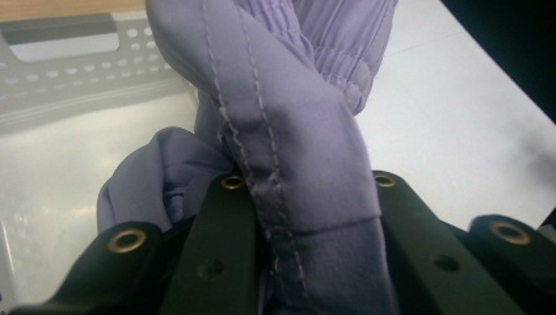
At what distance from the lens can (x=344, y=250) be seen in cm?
6.4

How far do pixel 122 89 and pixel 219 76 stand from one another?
290 millimetres

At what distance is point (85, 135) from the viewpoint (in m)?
0.28

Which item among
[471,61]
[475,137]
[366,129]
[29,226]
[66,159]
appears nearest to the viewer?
[29,226]

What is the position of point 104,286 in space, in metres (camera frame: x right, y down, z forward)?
(-0.031, 0.023, 0.051)

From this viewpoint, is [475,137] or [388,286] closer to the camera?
[388,286]

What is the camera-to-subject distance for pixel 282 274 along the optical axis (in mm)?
70

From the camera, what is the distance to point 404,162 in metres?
0.39

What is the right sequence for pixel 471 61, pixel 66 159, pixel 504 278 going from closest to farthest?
pixel 504 278
pixel 66 159
pixel 471 61

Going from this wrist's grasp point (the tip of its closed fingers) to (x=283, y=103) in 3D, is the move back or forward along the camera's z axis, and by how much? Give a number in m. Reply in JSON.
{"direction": "back", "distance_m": 0.041}

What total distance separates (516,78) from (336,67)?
0.69 m

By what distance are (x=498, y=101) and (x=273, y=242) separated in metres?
0.62

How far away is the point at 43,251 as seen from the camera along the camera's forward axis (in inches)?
9.18

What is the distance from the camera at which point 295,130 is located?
6.6 cm

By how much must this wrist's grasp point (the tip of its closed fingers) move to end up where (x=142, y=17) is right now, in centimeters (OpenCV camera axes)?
(-12.9, -12.4, 15.1)

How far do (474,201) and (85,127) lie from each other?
1.605ft

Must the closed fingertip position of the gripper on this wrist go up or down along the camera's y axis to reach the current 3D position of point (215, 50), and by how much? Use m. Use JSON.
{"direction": "up", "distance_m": 0.022}

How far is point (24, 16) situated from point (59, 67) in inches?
5.66

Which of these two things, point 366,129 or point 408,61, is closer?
point 366,129

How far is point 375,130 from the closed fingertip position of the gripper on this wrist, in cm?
32.1

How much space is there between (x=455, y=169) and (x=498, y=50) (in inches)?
16.51

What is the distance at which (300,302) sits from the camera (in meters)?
0.07

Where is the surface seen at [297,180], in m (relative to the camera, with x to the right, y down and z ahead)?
(0.004, 0.005, 0.066)

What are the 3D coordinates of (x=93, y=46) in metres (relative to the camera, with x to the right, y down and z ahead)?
(-0.177, -0.107, 0.271)

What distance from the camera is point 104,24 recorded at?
0.811 feet

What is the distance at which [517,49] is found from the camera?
2.164 feet
